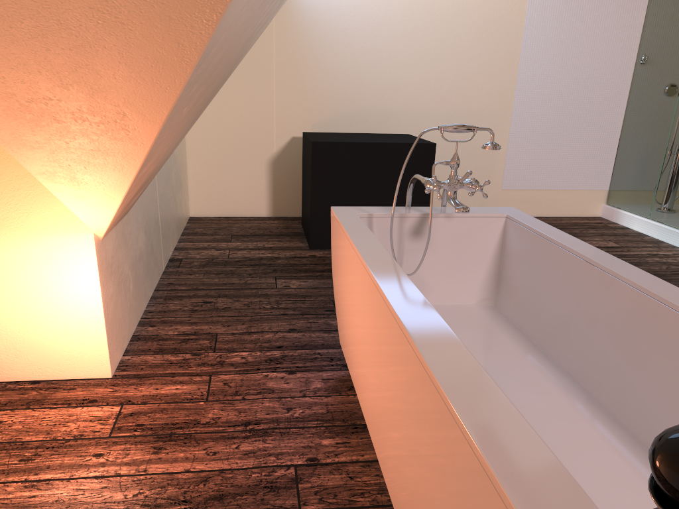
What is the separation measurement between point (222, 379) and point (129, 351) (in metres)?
0.50

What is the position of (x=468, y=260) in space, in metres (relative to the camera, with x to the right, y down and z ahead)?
(0.53, -0.07, 2.43)

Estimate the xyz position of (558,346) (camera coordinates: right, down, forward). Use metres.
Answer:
(0.73, 0.23, 1.95)

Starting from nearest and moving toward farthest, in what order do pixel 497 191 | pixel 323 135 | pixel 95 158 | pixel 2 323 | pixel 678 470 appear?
pixel 678 470
pixel 95 158
pixel 2 323
pixel 323 135
pixel 497 191

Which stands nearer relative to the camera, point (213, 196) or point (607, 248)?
point (607, 248)

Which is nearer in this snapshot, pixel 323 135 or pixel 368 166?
pixel 368 166

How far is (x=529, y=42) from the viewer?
504cm

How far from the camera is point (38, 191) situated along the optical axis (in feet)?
6.71

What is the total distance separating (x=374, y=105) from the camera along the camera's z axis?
16.6 feet

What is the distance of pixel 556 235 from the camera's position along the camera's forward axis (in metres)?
2.07

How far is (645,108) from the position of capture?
5065 millimetres

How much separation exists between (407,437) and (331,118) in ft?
13.6

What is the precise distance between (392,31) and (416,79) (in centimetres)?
43

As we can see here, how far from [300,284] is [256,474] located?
1.78m

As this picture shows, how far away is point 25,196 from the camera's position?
2.05 metres

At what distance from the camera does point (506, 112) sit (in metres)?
5.21

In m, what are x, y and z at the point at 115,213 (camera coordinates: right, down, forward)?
(-0.73, -0.21, 1.91)

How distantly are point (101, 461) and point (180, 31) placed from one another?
1.41 m

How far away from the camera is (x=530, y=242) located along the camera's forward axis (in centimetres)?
220

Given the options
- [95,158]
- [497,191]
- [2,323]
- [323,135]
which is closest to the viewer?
[95,158]

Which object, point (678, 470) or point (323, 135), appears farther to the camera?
point (323, 135)

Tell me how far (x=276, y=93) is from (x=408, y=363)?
412cm

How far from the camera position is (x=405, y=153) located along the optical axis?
4.09 meters
